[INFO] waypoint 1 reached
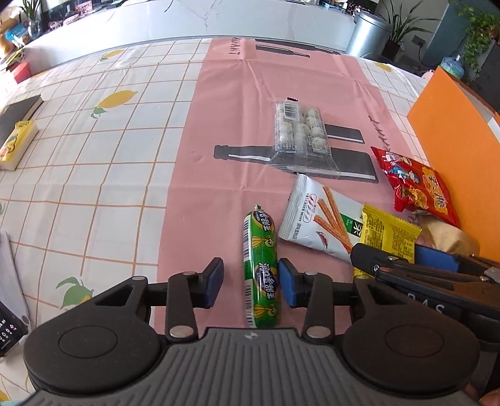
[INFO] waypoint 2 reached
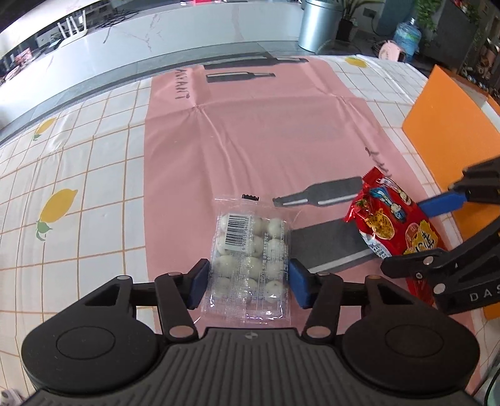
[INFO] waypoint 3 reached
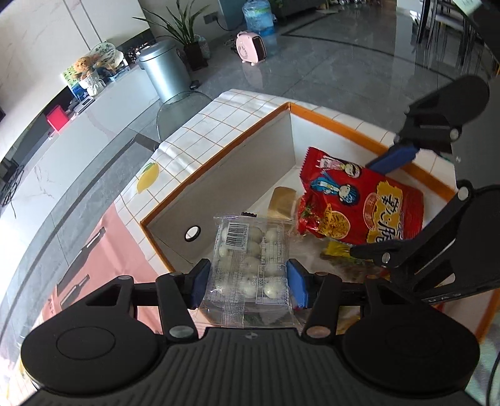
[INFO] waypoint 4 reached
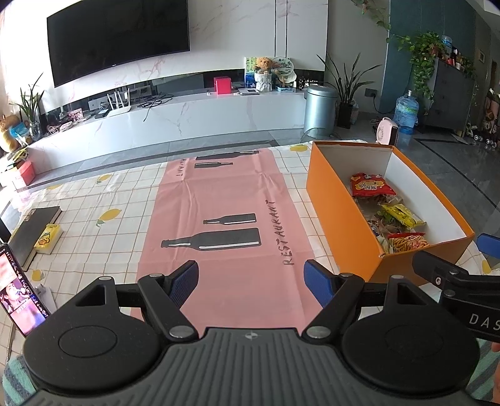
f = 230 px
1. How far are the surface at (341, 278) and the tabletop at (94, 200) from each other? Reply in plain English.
About 23 inches apart.
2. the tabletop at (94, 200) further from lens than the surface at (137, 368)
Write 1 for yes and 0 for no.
1
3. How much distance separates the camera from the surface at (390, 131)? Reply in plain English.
About 59 inches from the camera.
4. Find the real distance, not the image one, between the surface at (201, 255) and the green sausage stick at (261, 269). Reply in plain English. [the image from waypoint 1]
~2 inches
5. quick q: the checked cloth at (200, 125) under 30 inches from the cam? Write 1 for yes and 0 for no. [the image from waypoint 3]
1
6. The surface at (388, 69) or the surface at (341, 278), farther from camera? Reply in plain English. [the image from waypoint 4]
That would be the surface at (388, 69).
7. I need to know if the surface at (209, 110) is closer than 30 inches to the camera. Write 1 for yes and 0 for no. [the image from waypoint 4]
0
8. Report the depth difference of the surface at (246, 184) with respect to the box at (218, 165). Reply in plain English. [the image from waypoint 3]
That's about 2 inches.
